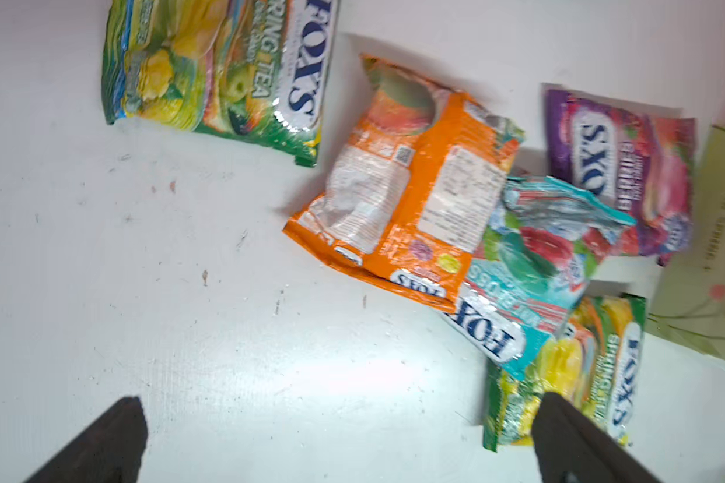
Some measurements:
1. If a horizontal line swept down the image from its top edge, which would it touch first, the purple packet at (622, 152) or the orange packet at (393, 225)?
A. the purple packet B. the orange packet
A. the purple packet
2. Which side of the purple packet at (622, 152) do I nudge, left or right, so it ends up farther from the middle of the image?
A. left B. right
A. left
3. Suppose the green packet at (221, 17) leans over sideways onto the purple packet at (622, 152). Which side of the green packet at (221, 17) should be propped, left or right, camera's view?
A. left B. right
B. right
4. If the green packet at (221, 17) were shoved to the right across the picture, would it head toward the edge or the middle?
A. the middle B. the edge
A. the middle
